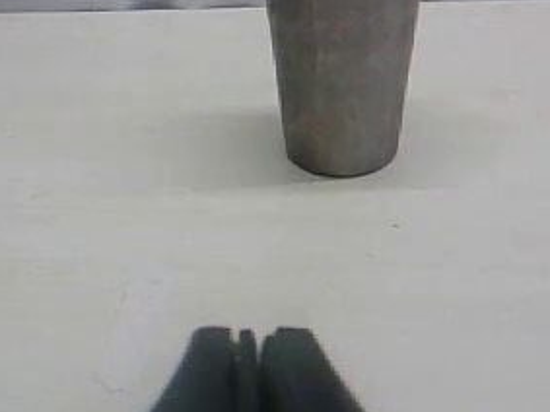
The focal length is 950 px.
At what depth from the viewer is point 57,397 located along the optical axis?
37.2cm

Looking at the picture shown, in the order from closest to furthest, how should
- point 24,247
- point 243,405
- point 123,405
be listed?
point 243,405
point 123,405
point 24,247

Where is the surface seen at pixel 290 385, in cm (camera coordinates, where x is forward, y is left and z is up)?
(10.0, -0.2, -1.9)

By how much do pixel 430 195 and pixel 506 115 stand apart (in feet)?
0.30

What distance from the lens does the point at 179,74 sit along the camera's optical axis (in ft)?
1.95

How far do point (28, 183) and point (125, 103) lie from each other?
0.301ft

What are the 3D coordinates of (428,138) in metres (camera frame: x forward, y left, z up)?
(0.519, -0.083, 0.036)

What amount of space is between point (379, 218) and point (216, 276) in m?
0.09

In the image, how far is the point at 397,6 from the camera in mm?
444

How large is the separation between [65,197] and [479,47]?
0.929 feet

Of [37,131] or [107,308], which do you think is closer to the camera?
[107,308]

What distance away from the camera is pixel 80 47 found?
63.2 centimetres

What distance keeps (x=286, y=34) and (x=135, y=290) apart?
14.1 cm

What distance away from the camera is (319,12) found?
17.17 inches

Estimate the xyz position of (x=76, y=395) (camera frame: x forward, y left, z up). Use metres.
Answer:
(0.372, 0.077, -0.073)

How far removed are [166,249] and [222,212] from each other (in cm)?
3.8

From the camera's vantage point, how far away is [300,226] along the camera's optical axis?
0.46m

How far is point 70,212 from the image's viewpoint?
0.47m

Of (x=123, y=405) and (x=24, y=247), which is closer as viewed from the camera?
(x=123, y=405)

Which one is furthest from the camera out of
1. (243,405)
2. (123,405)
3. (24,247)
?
(24,247)

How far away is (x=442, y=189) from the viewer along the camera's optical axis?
47.8cm

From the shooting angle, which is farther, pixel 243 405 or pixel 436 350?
pixel 436 350

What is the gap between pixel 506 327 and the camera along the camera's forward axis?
39.2 centimetres
